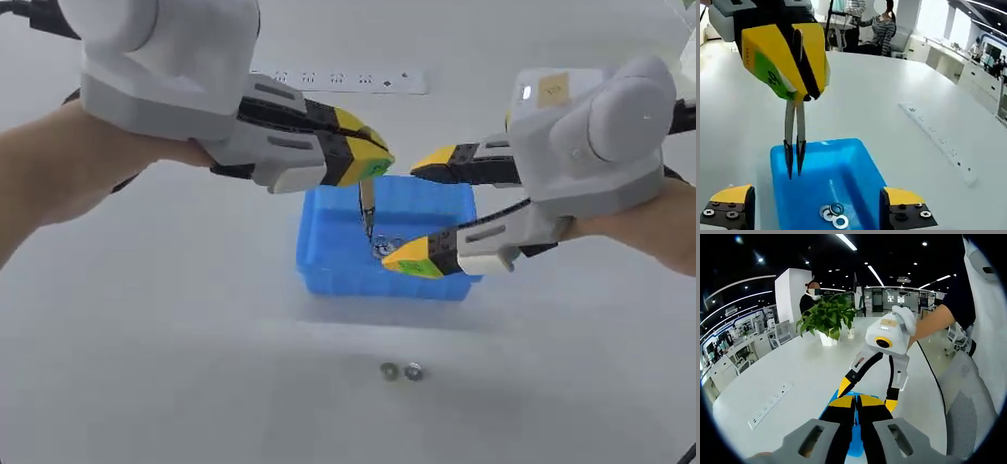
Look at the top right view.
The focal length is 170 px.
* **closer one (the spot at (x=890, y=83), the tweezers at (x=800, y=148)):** the tweezers at (x=800, y=148)
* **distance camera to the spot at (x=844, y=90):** 47.1 centimeters
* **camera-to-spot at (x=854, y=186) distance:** 23.1 centimeters
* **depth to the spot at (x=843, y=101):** 42.0 centimeters
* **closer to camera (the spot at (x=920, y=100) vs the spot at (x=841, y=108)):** the spot at (x=841, y=108)
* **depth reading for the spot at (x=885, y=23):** 197.4 centimeters
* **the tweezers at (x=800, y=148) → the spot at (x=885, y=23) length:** 224.9 centimeters
